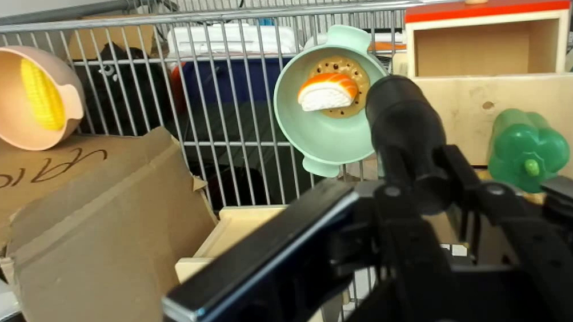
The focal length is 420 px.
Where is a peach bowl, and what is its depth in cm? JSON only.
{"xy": [4, 96], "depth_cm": 48.3}
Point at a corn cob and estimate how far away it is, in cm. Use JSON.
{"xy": [43, 93], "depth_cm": 47.1}
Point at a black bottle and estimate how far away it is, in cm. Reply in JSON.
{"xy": [407, 117], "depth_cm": 18.3}
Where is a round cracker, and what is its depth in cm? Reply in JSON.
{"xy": [351, 67], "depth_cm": 41.7}
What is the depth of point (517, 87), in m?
0.304
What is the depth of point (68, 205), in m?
0.372
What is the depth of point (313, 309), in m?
0.110
